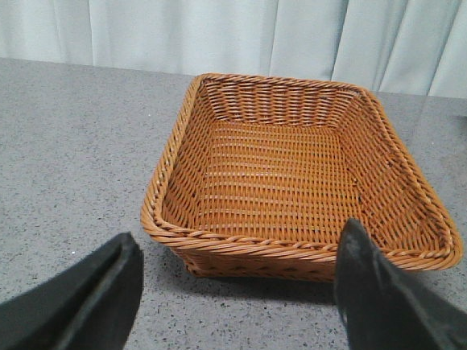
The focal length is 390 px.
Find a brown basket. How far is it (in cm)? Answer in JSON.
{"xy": [271, 160], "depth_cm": 47.8}
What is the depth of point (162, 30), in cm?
68.0
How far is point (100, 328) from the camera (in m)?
0.085
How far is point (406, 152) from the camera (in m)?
0.401
